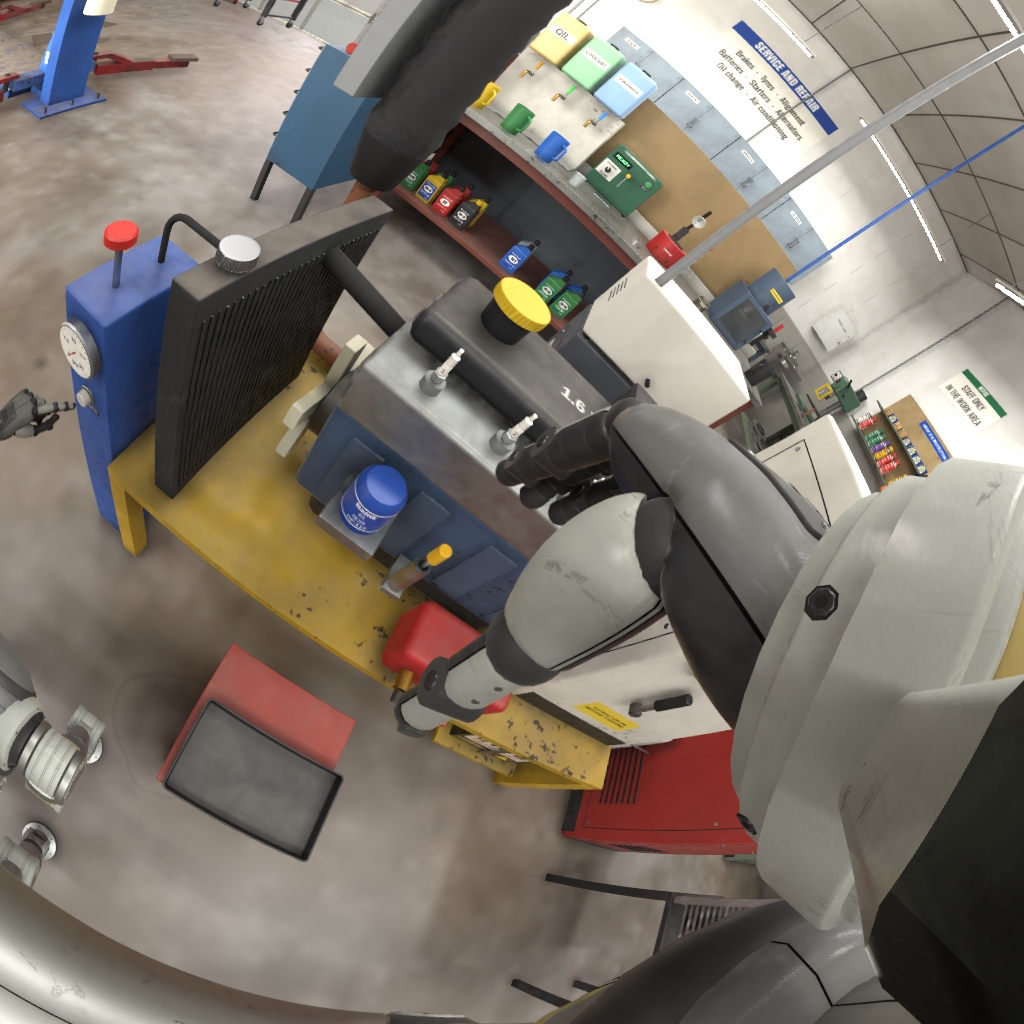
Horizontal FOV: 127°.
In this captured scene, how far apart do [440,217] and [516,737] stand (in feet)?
8.016

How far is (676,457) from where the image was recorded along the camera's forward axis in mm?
82

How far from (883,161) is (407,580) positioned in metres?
5.970

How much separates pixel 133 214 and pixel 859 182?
6.059 m

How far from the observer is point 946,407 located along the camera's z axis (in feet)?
9.183

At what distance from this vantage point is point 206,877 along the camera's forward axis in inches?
27.27

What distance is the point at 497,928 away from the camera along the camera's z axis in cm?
106.2

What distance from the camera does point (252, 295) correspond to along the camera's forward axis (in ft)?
1.556

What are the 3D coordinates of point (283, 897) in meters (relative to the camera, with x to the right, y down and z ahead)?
(-0.580, 0.979, 0.783)

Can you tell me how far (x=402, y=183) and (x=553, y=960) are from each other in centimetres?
360.1

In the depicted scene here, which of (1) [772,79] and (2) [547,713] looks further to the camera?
(1) [772,79]

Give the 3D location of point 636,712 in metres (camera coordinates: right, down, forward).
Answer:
(0.248, 0.399, 0.841)

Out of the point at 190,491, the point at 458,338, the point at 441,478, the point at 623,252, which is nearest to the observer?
the point at 458,338

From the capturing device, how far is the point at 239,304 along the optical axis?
1.506ft

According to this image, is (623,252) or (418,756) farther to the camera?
(623,252)

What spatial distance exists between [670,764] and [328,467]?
4.274ft

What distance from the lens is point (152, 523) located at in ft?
3.245

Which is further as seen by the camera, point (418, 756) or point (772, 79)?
point (772, 79)

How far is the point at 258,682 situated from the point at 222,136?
2.905 m

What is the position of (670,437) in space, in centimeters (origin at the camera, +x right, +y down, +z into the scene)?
(3.1, -1.5, 8.7)

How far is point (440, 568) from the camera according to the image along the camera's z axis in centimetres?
82.6

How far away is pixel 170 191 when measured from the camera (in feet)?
4.401

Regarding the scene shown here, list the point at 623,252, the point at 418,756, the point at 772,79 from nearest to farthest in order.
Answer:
the point at 418,756
the point at 623,252
the point at 772,79
